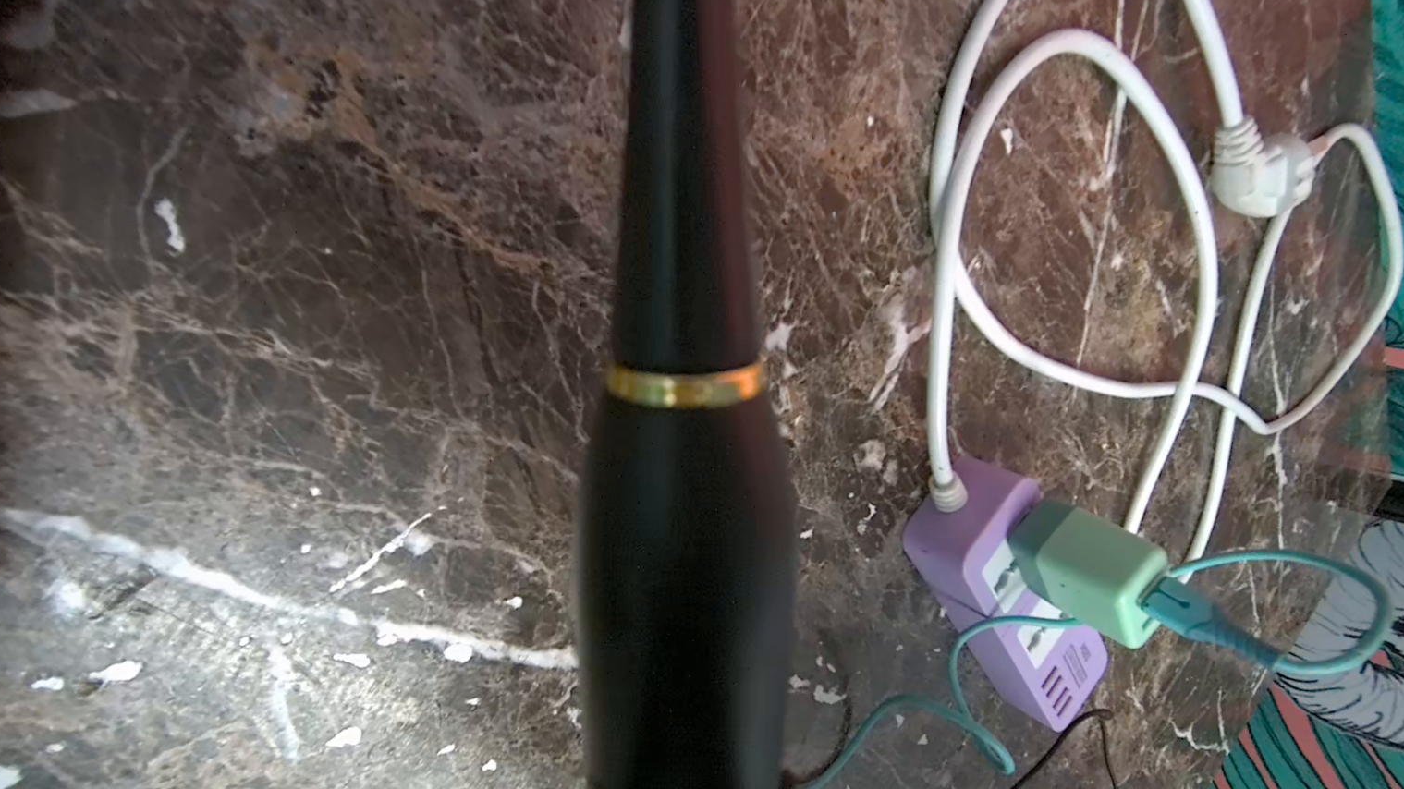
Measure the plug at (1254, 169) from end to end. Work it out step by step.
True size ≈ 4.8 cm
Endpoints: (1213, 153), (1310, 191)
Size in the image = √((1310 - 1213)² + (191 - 153)²) = 104 px
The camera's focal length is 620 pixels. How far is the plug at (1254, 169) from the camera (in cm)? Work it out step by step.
Depth = focal length · true size / size in the image = 620 · 4.8 / 104 = 28.6 cm
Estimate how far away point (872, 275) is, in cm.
22.2
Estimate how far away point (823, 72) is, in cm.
19.1
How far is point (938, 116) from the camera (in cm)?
21.6
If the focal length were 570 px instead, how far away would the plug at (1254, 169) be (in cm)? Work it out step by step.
Depth = focal length · true size / size in the image = 570 · 4.8 / 104 = 26.3 cm
